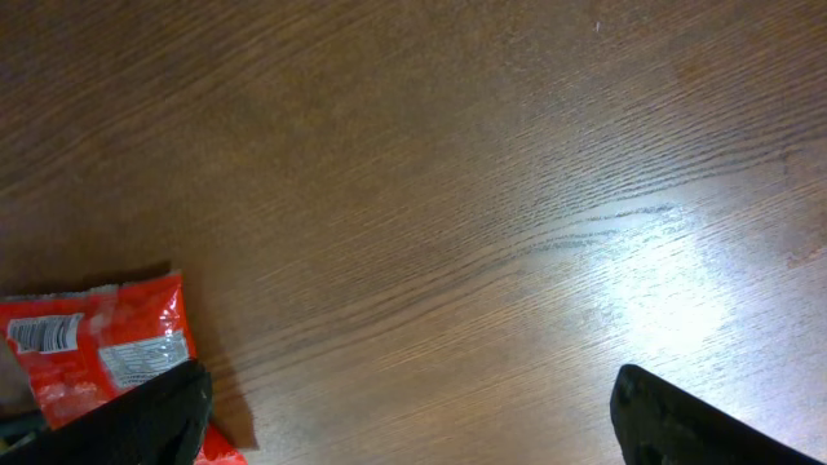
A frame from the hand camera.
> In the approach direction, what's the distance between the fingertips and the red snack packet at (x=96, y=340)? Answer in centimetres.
11.7 cm
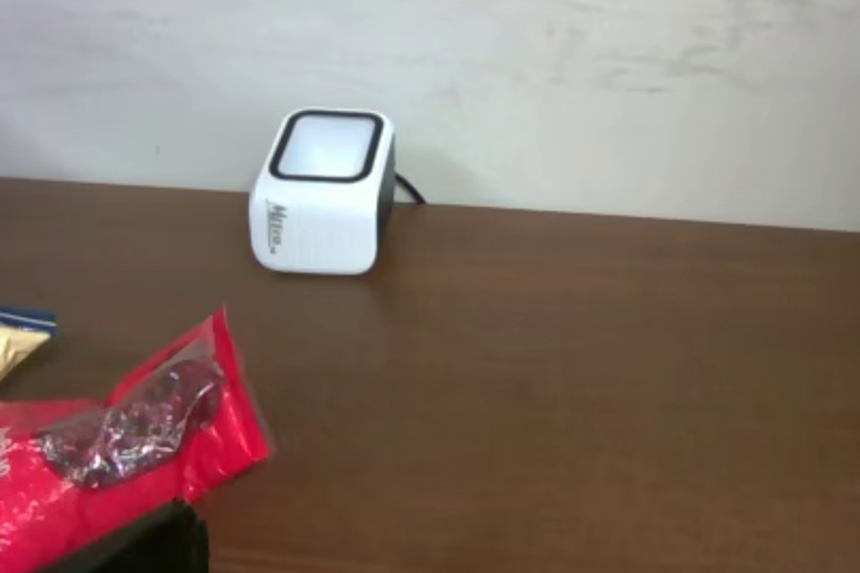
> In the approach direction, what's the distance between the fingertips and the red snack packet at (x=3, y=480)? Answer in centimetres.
14.1 cm
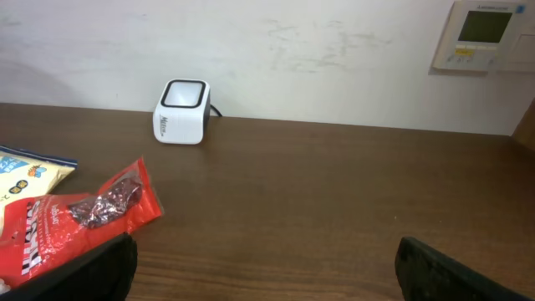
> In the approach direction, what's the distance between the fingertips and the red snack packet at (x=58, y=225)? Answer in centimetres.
14.1 cm
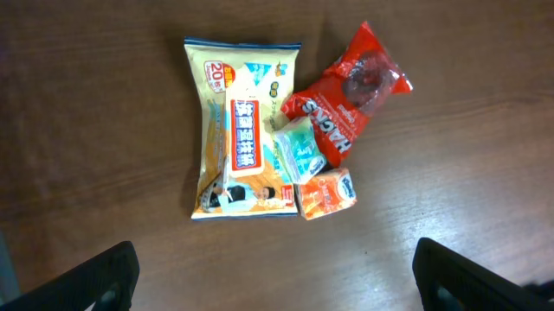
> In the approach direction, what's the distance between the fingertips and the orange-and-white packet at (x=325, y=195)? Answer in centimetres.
24.1 cm
